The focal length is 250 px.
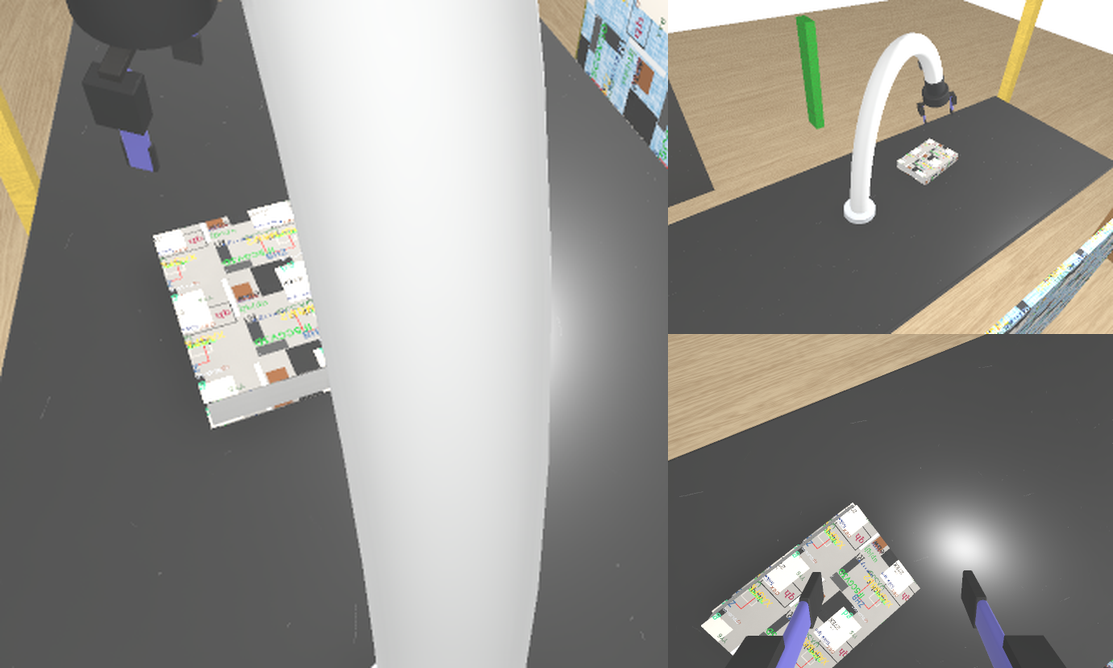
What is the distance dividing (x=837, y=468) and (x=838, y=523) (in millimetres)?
63

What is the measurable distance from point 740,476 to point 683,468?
1.92 inches

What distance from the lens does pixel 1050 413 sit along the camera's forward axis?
0.36 meters

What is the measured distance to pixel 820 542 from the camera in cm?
25.1

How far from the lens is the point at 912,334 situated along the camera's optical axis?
1.25m

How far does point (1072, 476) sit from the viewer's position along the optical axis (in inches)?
14.97

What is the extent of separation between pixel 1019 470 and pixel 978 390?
0.12 metres

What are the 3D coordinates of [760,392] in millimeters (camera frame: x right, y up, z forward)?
(-563, 468, 1063)

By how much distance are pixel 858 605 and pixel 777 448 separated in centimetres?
18.6

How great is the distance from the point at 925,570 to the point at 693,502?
263 mm

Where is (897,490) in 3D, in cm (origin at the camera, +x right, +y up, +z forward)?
(0.8, 1.2, 29.9)

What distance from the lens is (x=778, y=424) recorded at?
25.4cm

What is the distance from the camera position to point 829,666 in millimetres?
265

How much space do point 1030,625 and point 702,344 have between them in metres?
1.40

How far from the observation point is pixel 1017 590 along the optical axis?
0.37 meters

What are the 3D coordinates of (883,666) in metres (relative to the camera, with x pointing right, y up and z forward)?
(-0.010, -0.205, 0.313)

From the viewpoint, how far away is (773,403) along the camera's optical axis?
3.551 feet

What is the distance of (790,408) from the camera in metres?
1.10
